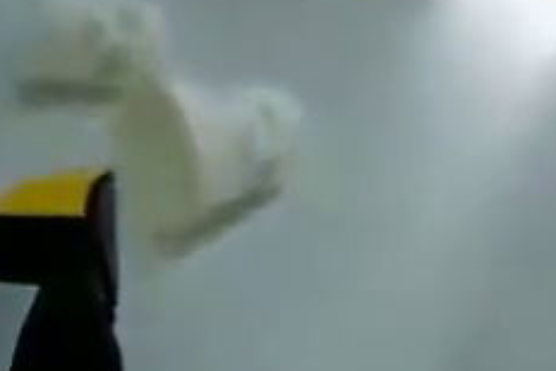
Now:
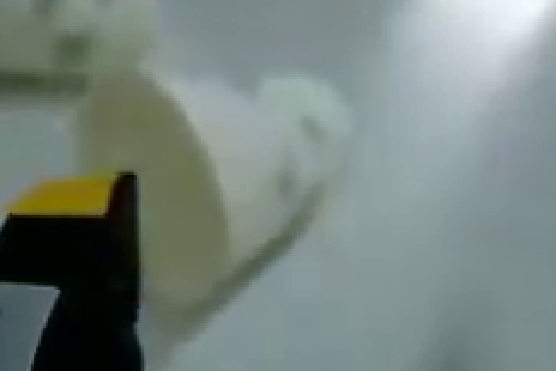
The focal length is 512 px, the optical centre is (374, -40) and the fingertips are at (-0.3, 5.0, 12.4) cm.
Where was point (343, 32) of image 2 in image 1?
[354, 58]
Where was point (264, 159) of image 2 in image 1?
[236, 158]
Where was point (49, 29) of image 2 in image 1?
[92, 55]
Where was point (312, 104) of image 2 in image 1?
[281, 108]
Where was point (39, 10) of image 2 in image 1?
[85, 41]
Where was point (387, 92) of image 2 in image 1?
[396, 112]
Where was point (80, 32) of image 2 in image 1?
[115, 55]
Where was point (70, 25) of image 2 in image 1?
[107, 50]
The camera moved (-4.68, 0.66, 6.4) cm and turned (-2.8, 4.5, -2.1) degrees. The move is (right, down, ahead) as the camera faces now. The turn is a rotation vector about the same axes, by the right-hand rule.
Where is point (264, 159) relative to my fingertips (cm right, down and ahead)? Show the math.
Same point in image 1: (236, 158)
Lens distortion: too large to triangulate
Estimated depth ≈ 13.1 cm
Right of the camera ≈ -3.0 cm
Down from the camera ≈ 5.5 cm
Offset = (right, down, depth) - fingertips = (-3.0, 5.5, 13.1) - (-0.3, 5.0, 12.4) = (-2.7, 0.5, 0.7) cm
If I closed now, would that point be between the fingertips? maybe
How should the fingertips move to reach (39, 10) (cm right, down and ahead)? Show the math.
Same point in image 1: (85, 41)
Lens distortion: too large to triangulate
Estimated depth ≈ 15.7 cm
Right of the camera ≈ -12.2 cm
Down from the camera ≈ 1.8 cm
Offset = (right, down, depth) - fingertips = (-12.2, 1.8, 15.7) - (-0.3, 5.0, 12.4) = (-11.9, -3.2, 3.3) cm
If I closed now, would that point be between the fingertips? no
